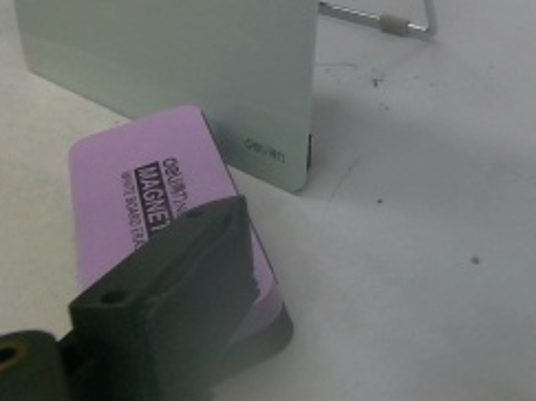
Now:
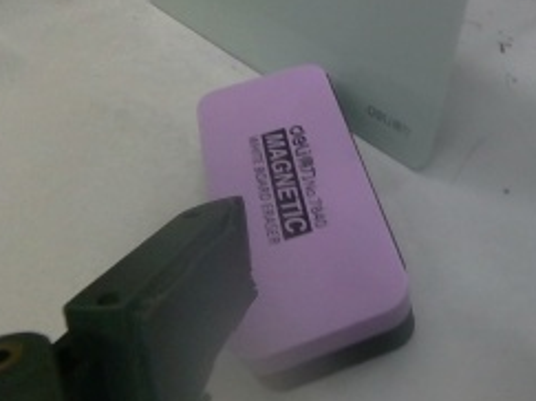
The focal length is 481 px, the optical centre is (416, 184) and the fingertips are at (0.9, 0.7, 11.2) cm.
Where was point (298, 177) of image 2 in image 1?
[169, 202]
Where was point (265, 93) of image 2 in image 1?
[139, 133]
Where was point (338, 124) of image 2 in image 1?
[212, 154]
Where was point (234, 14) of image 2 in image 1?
[113, 71]
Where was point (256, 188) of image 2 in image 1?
[127, 216]
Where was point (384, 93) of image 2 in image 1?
[257, 124]
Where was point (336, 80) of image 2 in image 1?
[211, 118]
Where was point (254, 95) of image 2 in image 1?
[127, 136]
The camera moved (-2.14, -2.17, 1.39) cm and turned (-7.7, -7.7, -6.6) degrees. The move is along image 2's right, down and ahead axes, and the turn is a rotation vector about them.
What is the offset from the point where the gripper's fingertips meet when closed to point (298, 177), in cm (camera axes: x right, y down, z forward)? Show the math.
Match in image 1: (169, 202)
Lens distortion: small
Without the rotation = (169, 202) rotated by (7.7, 7.7, 6.6) degrees = (248, 114)
Shift in y = 114 − 177 = -63 px
Pixels from centre = 114 − 184 = -70 px
Depth = (focal length × move down − pixels from centre × move ahead) / shift = (481 × (-2.17) − (-70) × 1.39) / (-63) = (-1043.77 − (-97.3)) / (-63) = -946.47 / (-63) = 15.0 cm
Right of the camera = (x − centre x) × depth / focal length = (298 − 416) × 15.0 / 481 = -3.7 cm
Down from the camera = (y − centre y) × depth / focal length = (177 − 184) × 15.0 / 481 = -0.2 cm
Offset = (right, down, depth) − fingertips = (-3.7, -0.2, 15.0) − (0.9, 0.7, 11.2) = (-4.6, -0.9, 3.8) cm
Would the fingertips close on that exact spot? no
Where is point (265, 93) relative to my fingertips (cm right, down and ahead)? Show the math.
Match in image 1: (139, 133)
Lens distortion: small
Without the rotation = (139, 133) rotated by (7.7, 7.7, 6.6) degrees = (224, 45)
Shift in y = 45 − 93 = -48 px
Pixels from centre = 45 − 184 = -139 px
Depth = (focal length × move down − pixels from centre × move ahead) / shift = (481 × (-2.17) − (-139) × 1.39) / (-48) = (-1043.77 − (-193.21)) / (-48) = -850.56 / (-48) = 17.7 cm
Right of the camera = (x − centre x) × depth / focal length = (265 − 416) × 17.7 / 481 = -5.6 cm
Down from the camera = (y − centre y) × depth / focal length = (93 − 184) × 17.7 / 481 = -3.3 cm
Offset = (right, down, depth) − fingertips = (-5.6, -3.3, 17.7) − (0.9, 0.7, 11.2) = (-6.5, -4.0, 6.5) cm
Would the fingertips close on that exact spot? no
